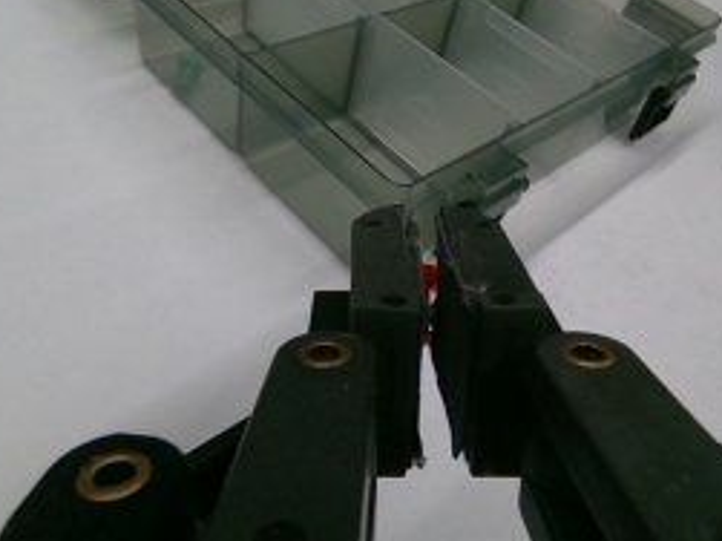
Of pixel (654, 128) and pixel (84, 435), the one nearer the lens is pixel (84, 435).
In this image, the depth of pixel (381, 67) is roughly twenty centimetres.
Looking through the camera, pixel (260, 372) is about sixteen centimetres away.
